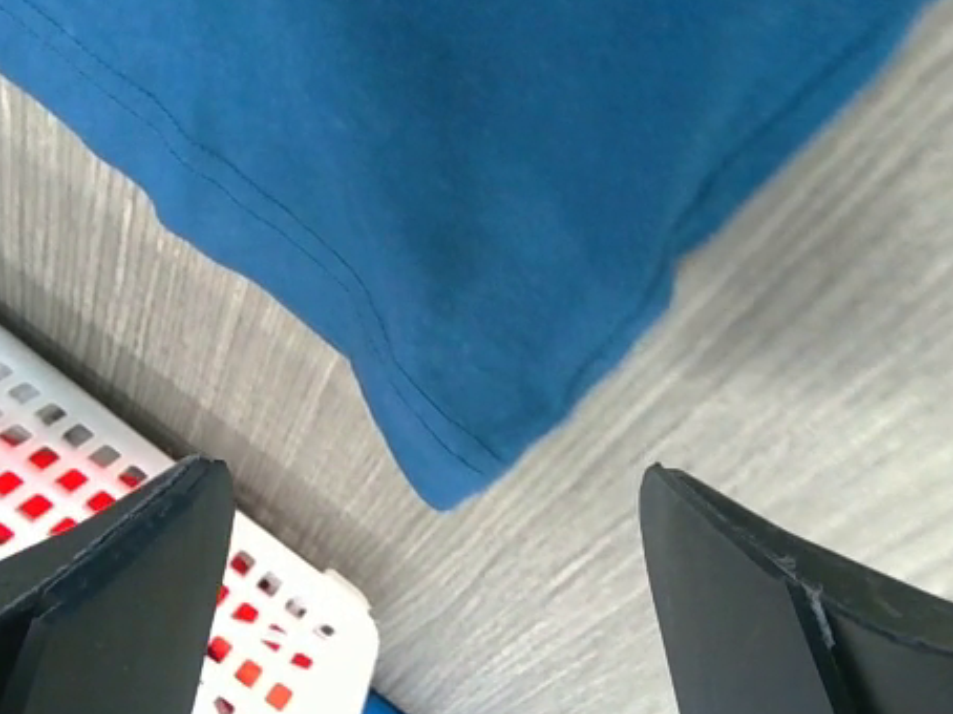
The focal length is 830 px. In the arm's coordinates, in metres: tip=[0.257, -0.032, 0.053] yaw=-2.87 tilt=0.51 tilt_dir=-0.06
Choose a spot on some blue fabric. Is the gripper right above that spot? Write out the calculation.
Blue fabric: at (454, 103)
Where the gripper would land: (506, 372)
Gap right in the picture ≈ -0.016 m
Gap up in the picture ≈ 0.052 m
Picture right, in the arm's axes = (cos(yaw), sin(yaw)) = (cos(-2.87), sin(-2.87)) = (-0.963, -0.268)
Picture up, in the arm's axes = (-sin(yaw), cos(yaw)) = (0.268, -0.963)
Move = gap right * picture right + gap up * picture up = -0.016 * (-0.963, -0.268) + 0.052 * (0.268, -0.963) = (0.029, -0.046) m
Target = tip + move = (0.257, -0.032) + (0.029, -0.046) = (0.286, -0.078) m
Length of the move = sqrt(0.029^2 + (-0.046)^2) = 0.054 m
Lined up (within 0.02 m)? 0.054 >= 0.02, so no
